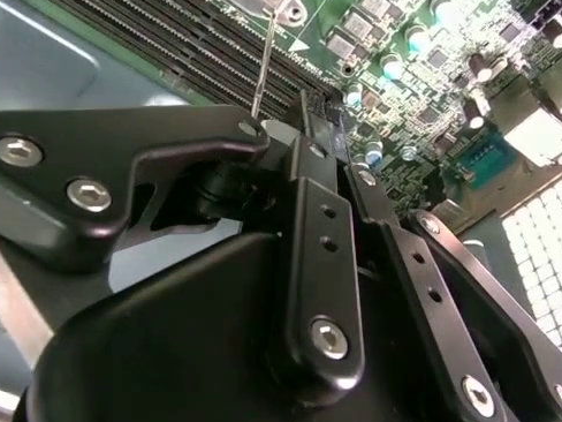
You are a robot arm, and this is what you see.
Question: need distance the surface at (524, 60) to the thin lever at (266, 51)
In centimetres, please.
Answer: 10.8 cm

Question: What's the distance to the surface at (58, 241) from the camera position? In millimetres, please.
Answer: 69 mm

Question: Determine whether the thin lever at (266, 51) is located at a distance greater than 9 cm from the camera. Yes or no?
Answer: yes

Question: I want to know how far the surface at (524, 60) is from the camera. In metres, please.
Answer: 0.189 m

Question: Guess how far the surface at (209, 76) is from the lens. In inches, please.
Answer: 8.2 in

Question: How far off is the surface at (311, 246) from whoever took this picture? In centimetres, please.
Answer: 8.7 cm

